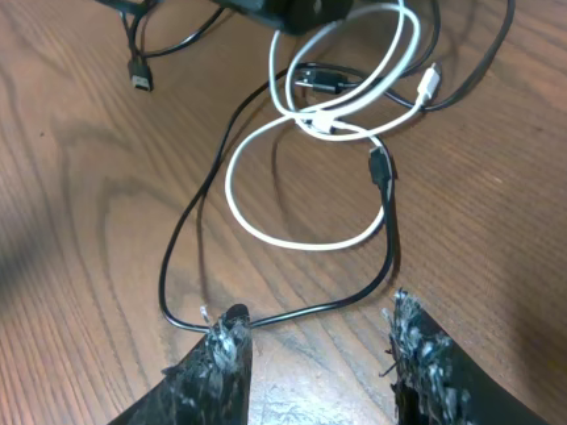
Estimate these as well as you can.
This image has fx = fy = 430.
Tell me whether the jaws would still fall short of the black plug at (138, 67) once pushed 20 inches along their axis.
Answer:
No
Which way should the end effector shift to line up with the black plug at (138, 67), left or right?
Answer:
Left
